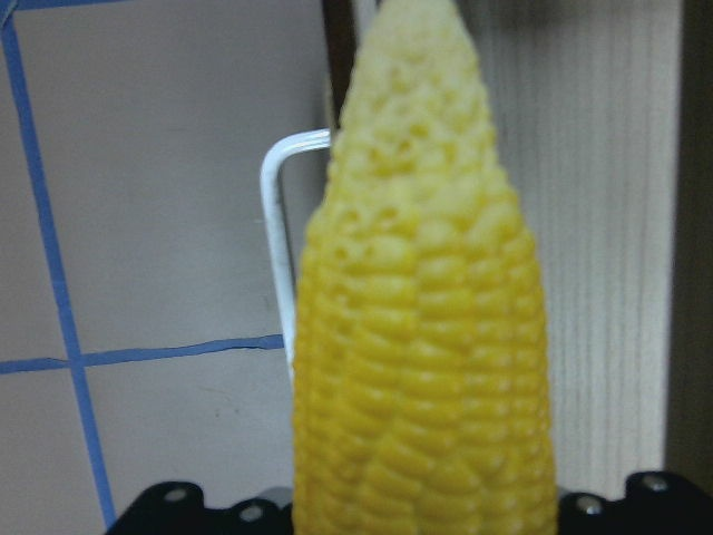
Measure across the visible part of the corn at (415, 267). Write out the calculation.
Real size ≈ 4.5 cm
Edge pixels: (302, 267), (537, 267)
Size in the image = 537 - 302 = 235 px
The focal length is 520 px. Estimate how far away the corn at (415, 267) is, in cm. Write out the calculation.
Distance = focal length * real size / size in the image = 520 * 4.5 / 235 = 10.0 cm
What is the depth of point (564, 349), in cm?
26.5
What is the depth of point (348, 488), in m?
0.098
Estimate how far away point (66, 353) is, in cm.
37.7
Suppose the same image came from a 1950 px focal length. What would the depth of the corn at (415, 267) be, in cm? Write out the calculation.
Distance = focal length * real size / size in the image = 1950 * 4.5 / 235 = 37.3 cm
